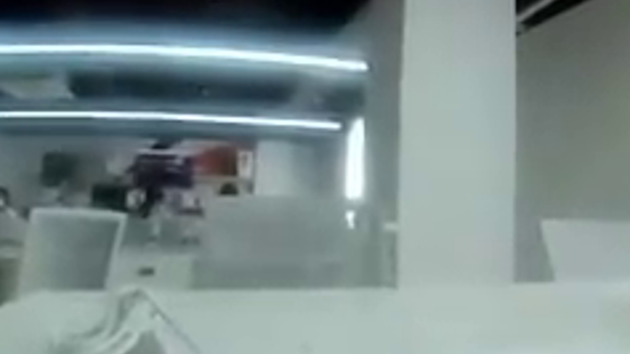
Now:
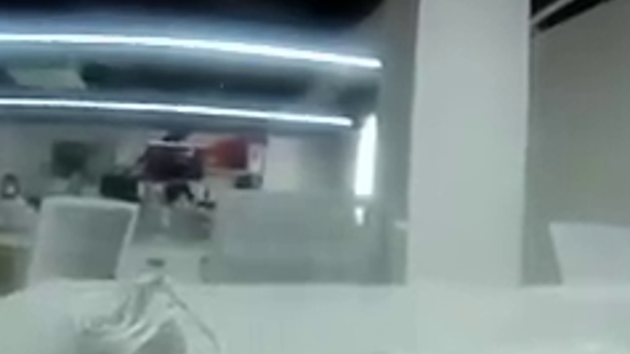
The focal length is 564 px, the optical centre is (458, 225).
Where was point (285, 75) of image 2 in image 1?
[271, 80]
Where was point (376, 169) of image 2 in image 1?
[365, 171]
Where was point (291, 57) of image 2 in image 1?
[277, 61]
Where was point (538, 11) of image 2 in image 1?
[524, 9]
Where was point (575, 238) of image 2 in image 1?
[567, 234]
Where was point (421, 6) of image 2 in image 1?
[406, 7]
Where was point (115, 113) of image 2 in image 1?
[104, 122]
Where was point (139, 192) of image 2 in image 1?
[128, 202]
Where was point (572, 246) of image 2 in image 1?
[564, 242]
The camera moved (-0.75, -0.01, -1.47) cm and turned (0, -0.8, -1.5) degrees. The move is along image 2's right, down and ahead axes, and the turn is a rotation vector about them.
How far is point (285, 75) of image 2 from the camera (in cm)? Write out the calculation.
In image 1: (271, 80)
Lens distortion: too large to triangulate
Depth by eye ~ 505.1 cm
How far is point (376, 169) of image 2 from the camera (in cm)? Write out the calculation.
In image 1: (365, 171)
Lens distortion: small
Corrected for the turn = (365, 171) rotated by (0, 0.8, 1.5) degrees = (375, 169)
Shift in x = 375 - 376 = -1 px, too small to triangulate
Depth by eye ~ 353.0 cm
